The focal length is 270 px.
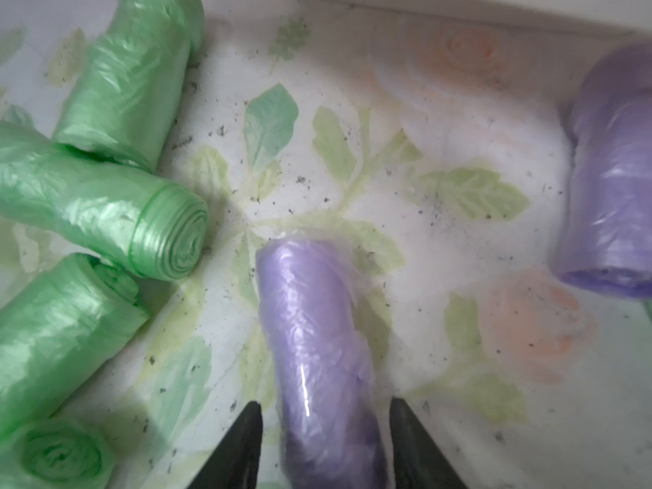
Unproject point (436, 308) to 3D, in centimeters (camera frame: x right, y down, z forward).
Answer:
(4.9, 2.7, 12.0)

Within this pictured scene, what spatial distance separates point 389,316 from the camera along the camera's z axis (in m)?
0.119

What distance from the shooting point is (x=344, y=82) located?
0.160 m

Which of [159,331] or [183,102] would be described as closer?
[159,331]

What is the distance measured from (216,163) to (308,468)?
0.132m

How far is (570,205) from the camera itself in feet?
0.412

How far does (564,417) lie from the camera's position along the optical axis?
0.347 ft

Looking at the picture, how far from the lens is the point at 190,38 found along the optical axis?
0.155 metres

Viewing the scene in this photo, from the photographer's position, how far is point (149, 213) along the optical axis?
0.341 ft

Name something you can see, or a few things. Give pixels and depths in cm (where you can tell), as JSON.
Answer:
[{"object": "lilac roll", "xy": [322, 338]}, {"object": "table", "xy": [428, 139], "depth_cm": 14.6}]

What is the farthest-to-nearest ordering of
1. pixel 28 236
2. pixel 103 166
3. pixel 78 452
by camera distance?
pixel 28 236, pixel 103 166, pixel 78 452

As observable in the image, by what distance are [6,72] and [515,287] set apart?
1.018 ft

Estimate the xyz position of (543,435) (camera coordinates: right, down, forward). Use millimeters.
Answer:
(85, 69, 104)

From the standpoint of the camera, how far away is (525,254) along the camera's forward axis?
12.6 cm

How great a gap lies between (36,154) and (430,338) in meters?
0.180

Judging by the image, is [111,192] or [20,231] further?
[20,231]

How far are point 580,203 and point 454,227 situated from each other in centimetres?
5.0

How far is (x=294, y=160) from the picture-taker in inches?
5.70
